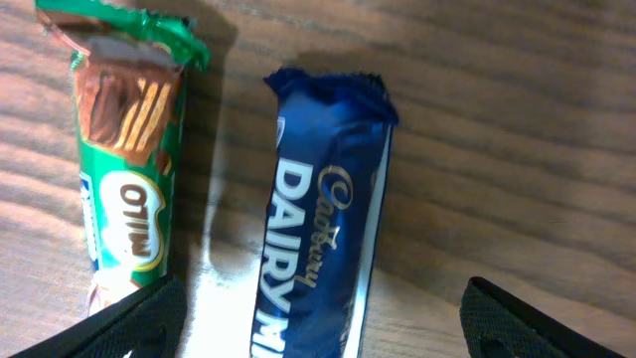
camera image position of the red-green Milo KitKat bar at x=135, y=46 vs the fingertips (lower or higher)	higher
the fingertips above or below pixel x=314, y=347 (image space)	above
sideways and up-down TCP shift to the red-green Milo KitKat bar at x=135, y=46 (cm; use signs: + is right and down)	[-4.4, -6.7]
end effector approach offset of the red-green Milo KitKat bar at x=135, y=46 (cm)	1.4
